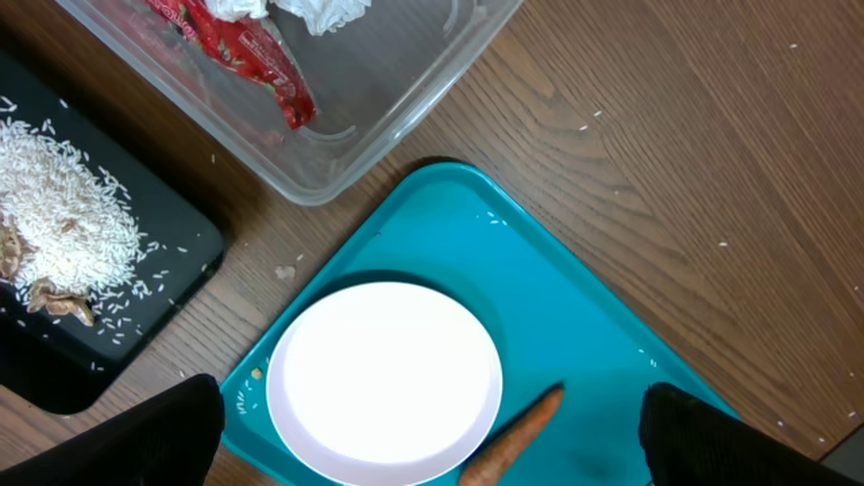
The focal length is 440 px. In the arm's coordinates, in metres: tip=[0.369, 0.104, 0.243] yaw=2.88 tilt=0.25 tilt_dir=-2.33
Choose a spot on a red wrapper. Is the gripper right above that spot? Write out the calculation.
Red wrapper: pixel (238, 42)
Where the gripper would land: (393, 213)
Offset right in the image: about -0.093 m
Offset up in the image: about 0.113 m
Image right, in the arm's axes = (cos(yaw), sin(yaw)) = (cos(2.88), sin(2.88)) = (-0.966, 0.259)
Image up, in the arm's axes = (-sin(yaw), cos(yaw)) = (-0.259, -0.966)
Move = offset right * image right + offset up * image up = -0.093 * (-0.966, 0.259) + 0.113 * (-0.259, -0.966) = (0.061, -0.133) m
Goal = tip + move = (0.369, 0.104) + (0.061, -0.133) = (0.430, -0.029) m
Distance to move = sqrt(0.061^2 + (-0.133)^2) = 0.146 m
Lined up (within 0.02 m)? 0.146 >= 0.02, so no
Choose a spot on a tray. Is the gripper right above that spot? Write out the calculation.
Tray: pixel (448, 238)
Where the gripper would land: (393, 213)
Offset right in the image: about 0.043 m
Offset up in the image: about -0.020 m
Image right, in the arm's axes = (cos(yaw), sin(yaw)) = (cos(2.88), sin(2.88)) = (-0.966, 0.259)
Image up, in the arm's axes = (-sin(yaw), cos(yaw)) = (-0.259, -0.966)
Move = offset right * image right + offset up * image up = 0.043 * (-0.966, 0.259) + (-0.020) * (-0.259, -0.966) = (-0.036, 0.030) m
Goal = tip + move = (0.369, 0.104) + (-0.036, 0.030) = (0.333, 0.134) m
Distance to move = sqrt((-0.036)^2 + 0.030^2) = 0.047 m
Lined up (within 0.02 m)? 0.047 >= 0.02, so no
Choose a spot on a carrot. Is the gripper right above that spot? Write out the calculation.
Carrot: pixel (520, 431)
Where the gripper would land: (393, 213)
Offset right in the image: about 0.106 m
Offset up in the image: about -0.189 m
Image right, in the arm's axes = (cos(yaw), sin(yaw)) = (cos(2.88), sin(2.88)) = (-0.966, 0.259)
Image up, in the arm's axes = (-sin(yaw), cos(yaw)) = (-0.259, -0.966)
Move = offset right * image right + offset up * image up = 0.106 * (-0.966, 0.259) + (-0.189) * (-0.259, -0.966) = (-0.053, 0.210) m
Goal = tip + move = (0.369, 0.104) + (-0.053, 0.210) = (0.316, 0.314) m
Distance to move = sqrt((-0.053)^2 + 0.210^2) = 0.217 m
Lined up (within 0.02 m)? 0.217 >= 0.02, so no
